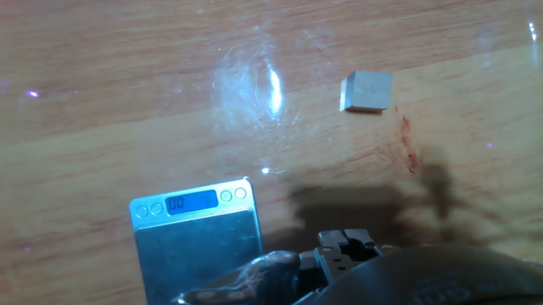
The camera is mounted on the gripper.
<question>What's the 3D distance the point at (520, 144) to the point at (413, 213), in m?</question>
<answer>about 0.113 m</answer>
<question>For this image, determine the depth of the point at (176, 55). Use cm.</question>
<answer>about 33.6 cm</answer>
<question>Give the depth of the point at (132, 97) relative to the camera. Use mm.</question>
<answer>about 337 mm</answer>
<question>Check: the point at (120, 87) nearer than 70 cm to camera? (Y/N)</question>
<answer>Y</answer>
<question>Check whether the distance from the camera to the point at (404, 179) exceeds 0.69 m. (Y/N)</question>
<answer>N</answer>
